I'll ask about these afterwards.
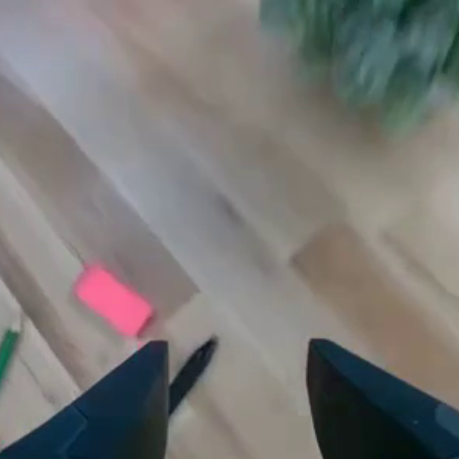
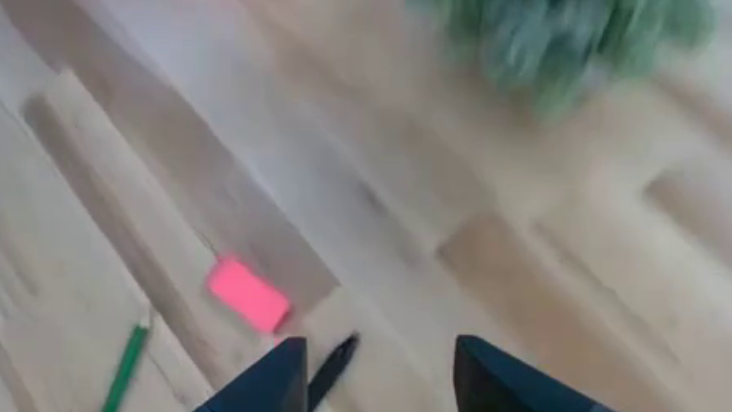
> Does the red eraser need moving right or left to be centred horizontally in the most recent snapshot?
Right
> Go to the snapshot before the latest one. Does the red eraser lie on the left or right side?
Left
